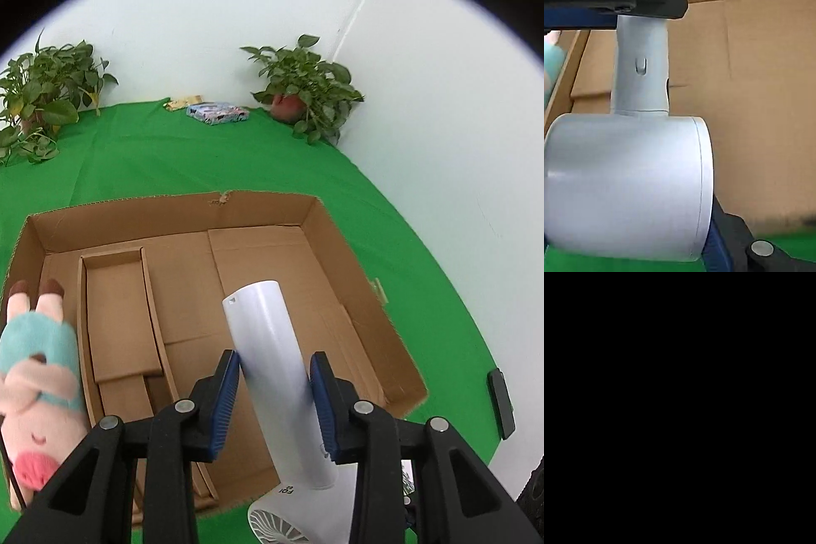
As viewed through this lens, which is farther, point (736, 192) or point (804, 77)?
point (804, 77)

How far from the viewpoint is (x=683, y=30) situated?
0.408 metres

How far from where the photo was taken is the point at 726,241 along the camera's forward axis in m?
0.089

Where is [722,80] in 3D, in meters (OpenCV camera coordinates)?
(0.050, -0.062, 0.345)

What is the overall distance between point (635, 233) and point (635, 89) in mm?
53

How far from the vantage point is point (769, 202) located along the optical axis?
0.259 m

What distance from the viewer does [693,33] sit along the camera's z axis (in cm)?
39.9

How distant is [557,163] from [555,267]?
21.3 cm

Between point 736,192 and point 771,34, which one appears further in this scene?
point 771,34

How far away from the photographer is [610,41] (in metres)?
0.349

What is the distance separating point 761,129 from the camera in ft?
0.985

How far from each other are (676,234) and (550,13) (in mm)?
110

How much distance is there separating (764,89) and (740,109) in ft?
0.124

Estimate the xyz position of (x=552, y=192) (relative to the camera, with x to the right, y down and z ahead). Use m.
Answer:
(-0.040, 0.019, 0.092)

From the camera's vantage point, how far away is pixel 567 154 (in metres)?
0.096

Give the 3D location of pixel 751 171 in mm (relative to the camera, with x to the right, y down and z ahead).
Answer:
(66, 32, 278)

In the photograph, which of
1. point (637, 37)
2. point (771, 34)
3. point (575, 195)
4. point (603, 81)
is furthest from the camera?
point (771, 34)

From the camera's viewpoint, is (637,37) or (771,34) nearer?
(637,37)

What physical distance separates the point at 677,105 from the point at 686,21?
15.1 cm

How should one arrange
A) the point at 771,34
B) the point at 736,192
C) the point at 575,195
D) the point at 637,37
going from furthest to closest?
the point at 771,34 → the point at 736,192 → the point at 637,37 → the point at 575,195

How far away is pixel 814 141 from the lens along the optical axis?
280 mm

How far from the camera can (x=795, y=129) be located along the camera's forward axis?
29.2 cm

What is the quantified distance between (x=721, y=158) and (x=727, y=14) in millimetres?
224
